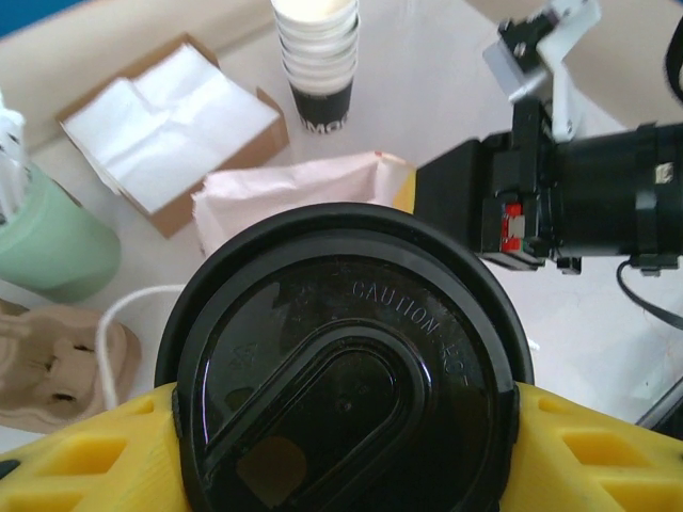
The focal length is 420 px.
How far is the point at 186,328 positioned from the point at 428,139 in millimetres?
527

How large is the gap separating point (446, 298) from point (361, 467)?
39 mm

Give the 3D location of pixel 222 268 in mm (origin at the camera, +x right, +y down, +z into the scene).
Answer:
(-27, 3, 96)

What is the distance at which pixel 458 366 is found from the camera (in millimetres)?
89

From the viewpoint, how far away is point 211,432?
0.281ft

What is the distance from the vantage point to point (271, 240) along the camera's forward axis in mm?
98

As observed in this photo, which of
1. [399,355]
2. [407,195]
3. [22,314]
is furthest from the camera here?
[22,314]

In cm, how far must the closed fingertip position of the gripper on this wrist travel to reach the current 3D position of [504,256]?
11.9

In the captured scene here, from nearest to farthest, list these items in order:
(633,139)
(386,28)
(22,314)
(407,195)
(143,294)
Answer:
1. (633,139)
2. (407,195)
3. (22,314)
4. (143,294)
5. (386,28)

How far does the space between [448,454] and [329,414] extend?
0.086 feet

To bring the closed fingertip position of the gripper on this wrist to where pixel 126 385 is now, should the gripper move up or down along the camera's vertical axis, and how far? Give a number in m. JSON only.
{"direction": "down", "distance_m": 0.087}

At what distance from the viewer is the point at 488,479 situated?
8.4 cm

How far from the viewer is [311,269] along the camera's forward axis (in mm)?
92

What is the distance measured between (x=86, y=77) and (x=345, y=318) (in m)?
0.637

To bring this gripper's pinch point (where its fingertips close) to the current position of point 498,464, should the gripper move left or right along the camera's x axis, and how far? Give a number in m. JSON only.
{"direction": "right", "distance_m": 0.030}

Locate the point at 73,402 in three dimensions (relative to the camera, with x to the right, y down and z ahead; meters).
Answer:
(-0.249, 0.136, 0.384)

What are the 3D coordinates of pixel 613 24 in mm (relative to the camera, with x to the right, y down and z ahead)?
(364, -311, 558)

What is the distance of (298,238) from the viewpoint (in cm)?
9.4

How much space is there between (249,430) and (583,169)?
17.3 cm

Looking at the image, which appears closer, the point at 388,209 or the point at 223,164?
the point at 388,209

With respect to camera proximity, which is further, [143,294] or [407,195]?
[143,294]

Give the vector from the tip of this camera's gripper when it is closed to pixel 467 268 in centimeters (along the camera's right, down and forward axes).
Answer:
(2.7, -3.2, 0.2)

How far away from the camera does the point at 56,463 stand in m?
0.067

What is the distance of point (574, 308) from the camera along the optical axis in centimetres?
47.5

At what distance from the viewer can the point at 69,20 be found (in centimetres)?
49.9
